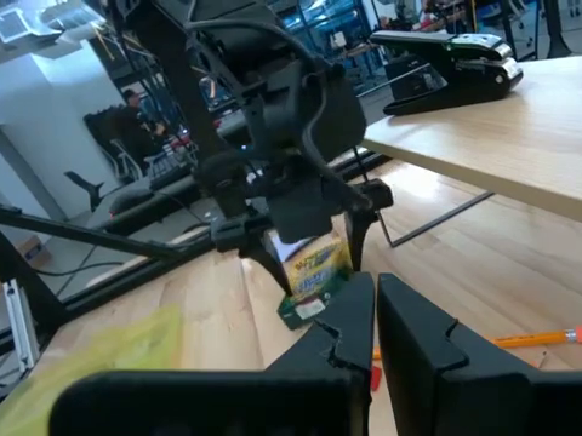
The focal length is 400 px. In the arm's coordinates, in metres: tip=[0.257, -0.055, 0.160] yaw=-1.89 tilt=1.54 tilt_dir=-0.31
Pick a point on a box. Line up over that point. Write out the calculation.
Box: at (311, 277)
Where the gripper would land: below the image
Gap right in the image ≈ -0.096 m
Gap up in the image ≈ 0.268 m
Image right, in the arm's axes = (cos(yaw), sin(yaw)) = (cos(-1.89), sin(-1.89)) = (-0.314, -0.949)
Image up, in the arm's axes = (-sin(yaw), cos(yaw)) = (0.949, -0.314)
Move = gap right × image right + gap up × image up = -0.096 × (-0.314, -0.949) + 0.268 × (0.949, -0.314) = (0.284, 0.007) m
Target = tip + move = (0.257, -0.055) + (0.284, 0.007) = (0.541, -0.048) m
Distance to move = √(0.284² + 0.007²) = 0.284 m
Lined up before the move (within 0.02 m)? 0.284 ≥ 0.02, so no
